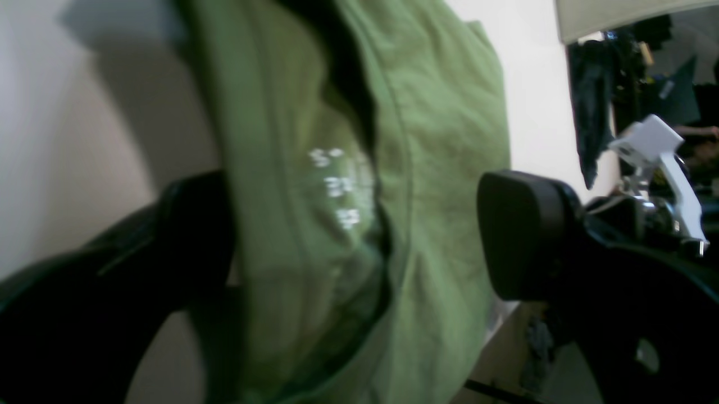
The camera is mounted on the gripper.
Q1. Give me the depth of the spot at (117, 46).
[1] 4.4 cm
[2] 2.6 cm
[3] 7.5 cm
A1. [3]

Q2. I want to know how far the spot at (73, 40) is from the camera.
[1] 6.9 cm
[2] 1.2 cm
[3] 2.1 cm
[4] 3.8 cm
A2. [1]

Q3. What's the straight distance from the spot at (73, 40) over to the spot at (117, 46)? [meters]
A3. 0.008 m

